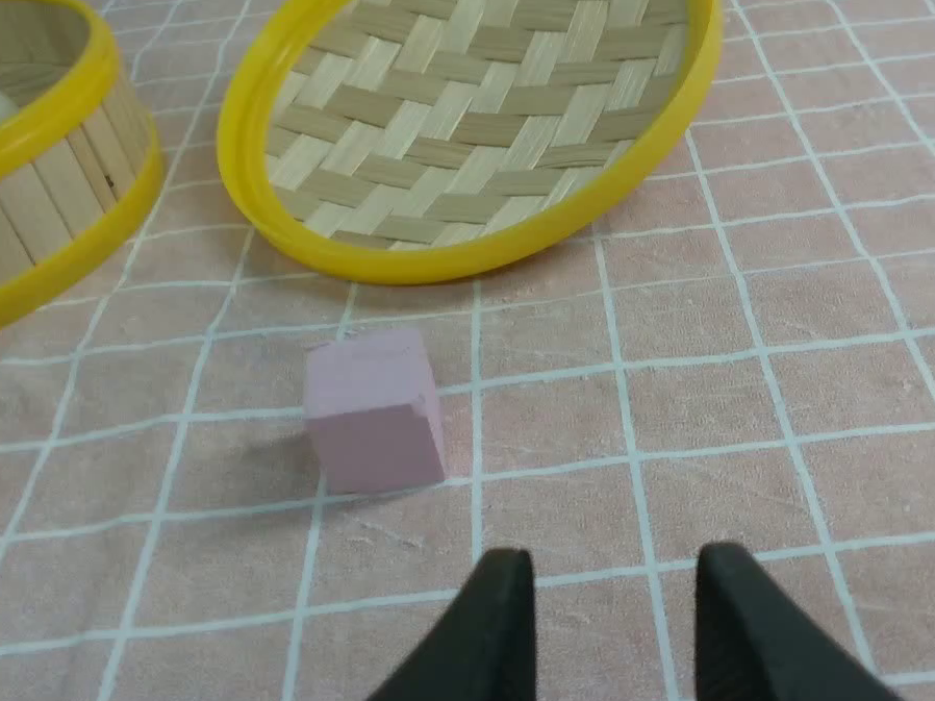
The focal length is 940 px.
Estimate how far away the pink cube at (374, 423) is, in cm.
28.4
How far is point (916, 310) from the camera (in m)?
0.33
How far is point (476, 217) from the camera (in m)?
0.37
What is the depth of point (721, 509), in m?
0.27
